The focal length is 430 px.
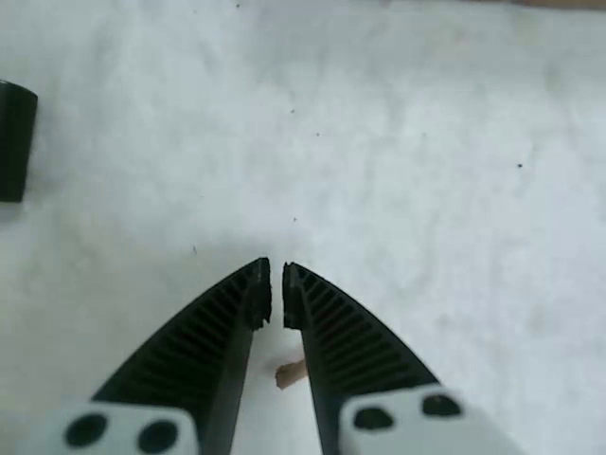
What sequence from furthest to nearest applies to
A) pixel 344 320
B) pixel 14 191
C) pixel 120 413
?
pixel 14 191, pixel 344 320, pixel 120 413

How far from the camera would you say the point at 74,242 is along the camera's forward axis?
0.17m

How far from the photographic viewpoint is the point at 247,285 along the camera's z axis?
0.12 meters

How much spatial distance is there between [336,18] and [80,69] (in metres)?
0.10

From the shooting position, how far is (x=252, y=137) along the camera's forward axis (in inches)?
6.77

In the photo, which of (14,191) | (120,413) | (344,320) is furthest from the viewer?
(14,191)

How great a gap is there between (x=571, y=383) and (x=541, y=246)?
5.8cm

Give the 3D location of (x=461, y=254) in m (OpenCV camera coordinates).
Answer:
(0.063, 0.011, 0.177)

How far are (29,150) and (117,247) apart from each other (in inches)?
1.87

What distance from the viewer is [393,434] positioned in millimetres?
75

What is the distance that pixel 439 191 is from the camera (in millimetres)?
178

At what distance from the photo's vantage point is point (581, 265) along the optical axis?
181mm

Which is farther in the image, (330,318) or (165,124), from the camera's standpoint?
(165,124)

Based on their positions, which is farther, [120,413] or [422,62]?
[422,62]

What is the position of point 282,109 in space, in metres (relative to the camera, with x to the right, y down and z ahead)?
(-0.011, -0.048, 0.174)

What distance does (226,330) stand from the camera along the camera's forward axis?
0.10m

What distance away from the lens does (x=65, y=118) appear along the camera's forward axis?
0.17 metres

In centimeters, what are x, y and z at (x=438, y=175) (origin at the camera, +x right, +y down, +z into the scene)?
(5.3, -2.2, 17.8)

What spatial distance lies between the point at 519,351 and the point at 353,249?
0.08m

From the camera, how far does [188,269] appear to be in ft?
0.55

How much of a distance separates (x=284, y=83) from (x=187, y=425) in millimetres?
136

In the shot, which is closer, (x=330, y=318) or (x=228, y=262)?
(x=330, y=318)

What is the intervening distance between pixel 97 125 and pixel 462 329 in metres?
0.17
